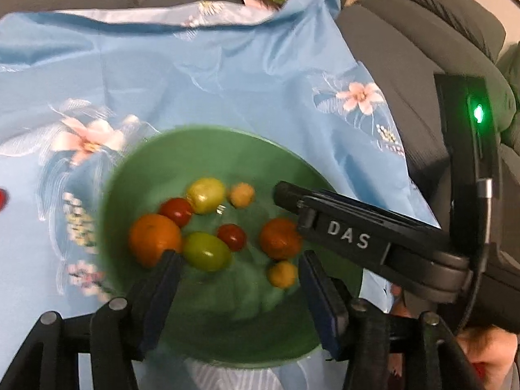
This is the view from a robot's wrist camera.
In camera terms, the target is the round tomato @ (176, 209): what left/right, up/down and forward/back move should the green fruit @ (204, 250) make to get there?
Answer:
28 mm to the left; 32 mm up; 20 mm forward
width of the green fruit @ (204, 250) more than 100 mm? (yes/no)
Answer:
no
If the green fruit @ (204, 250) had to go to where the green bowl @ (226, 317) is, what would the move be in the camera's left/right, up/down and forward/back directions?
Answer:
18 mm to the right; 59 mm down; 4 mm back
